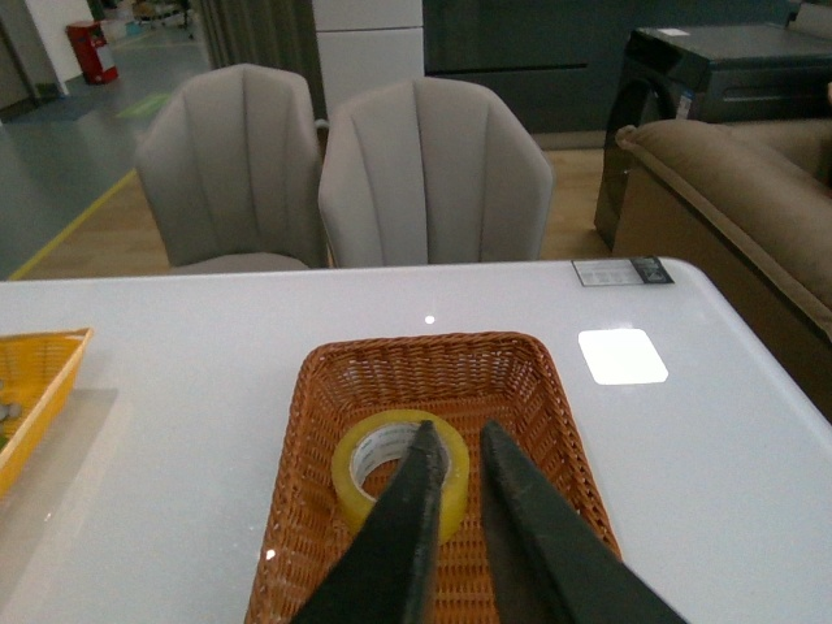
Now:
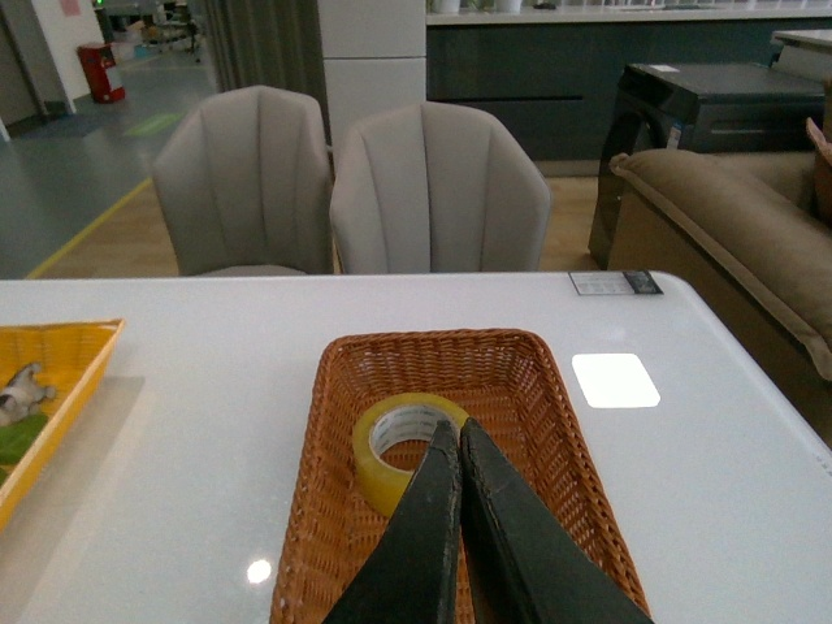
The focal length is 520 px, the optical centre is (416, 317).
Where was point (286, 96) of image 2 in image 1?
[272, 75]
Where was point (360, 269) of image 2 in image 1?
[352, 259]
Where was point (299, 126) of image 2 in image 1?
[286, 107]
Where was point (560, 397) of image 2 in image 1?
[562, 411]
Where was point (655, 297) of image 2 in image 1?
[665, 286]
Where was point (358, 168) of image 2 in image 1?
[347, 151]
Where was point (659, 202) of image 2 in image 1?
[668, 177]
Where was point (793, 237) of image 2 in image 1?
[813, 214]
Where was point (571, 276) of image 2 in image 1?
[574, 265]
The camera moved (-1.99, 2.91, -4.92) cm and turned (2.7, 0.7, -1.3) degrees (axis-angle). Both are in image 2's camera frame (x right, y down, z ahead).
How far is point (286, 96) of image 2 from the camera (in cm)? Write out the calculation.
In image 1: (272, 75)
Lens distortion: small
With the camera's turn undone = (272, 75) rotated by (-2.7, -0.7, 1.3) degrees = (273, 100)
Parallax in x = 273 - 286 = -13 px
Pixels from centre = 273 - 416 = -143 px
Depth = (focal length × move right - pixels from centre × move ahead) / parallax = (520 × (-1.99) - (-143) × (-4.92)) / (-13) = (-1034.8 - 703.56) / (-13) = -1738.36 / (-13) = 133.7 cm
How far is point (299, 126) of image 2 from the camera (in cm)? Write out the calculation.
In image 1: (286, 107)
Lens distortion: small
With the camera's turn undone = (286, 107) rotated by (-2.7, -0.7, 1.3) degrees = (286, 131)
Parallax in x = 286 - 299 = -13 px
Pixels from centre = 286 - 416 = -130 px
Depth = (focal length × move right - pixels from centre × move ahead) / parallax = (520 × (-1.99) - (-130) × (-4.92)) / (-13) = (-1034.8 - 639.6) / (-13) = -1674.4 / (-13) = 128.8 cm
